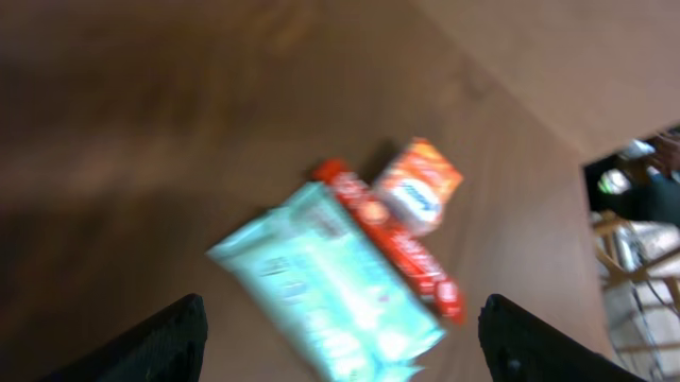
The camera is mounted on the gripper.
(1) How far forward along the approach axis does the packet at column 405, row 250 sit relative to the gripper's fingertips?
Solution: Around 14.1 cm forward.
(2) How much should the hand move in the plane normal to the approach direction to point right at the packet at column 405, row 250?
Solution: It's 4.7 cm to the right and 8.2 cm down in the gripper's frame.
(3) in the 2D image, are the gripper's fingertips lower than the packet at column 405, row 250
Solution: Yes.
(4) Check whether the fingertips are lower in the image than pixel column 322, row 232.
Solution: Yes.
